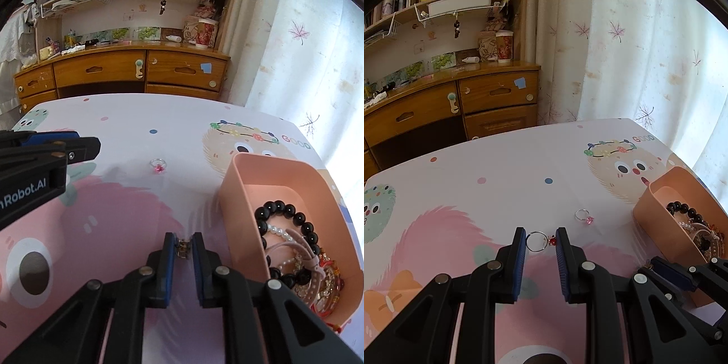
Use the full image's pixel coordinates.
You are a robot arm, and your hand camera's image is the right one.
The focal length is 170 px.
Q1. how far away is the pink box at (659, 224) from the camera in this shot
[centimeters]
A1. Maybe 16.3 centimeters.

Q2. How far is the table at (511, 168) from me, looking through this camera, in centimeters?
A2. The camera is 24.5 centimeters from the table at (511, 168).

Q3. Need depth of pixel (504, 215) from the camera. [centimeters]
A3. It's 19.0 centimeters away.

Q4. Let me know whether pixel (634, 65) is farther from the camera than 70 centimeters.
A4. no

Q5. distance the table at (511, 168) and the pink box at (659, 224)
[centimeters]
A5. It comes to 21.0 centimeters.

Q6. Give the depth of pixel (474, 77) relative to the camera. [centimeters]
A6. I'd estimate 53.5 centimeters.

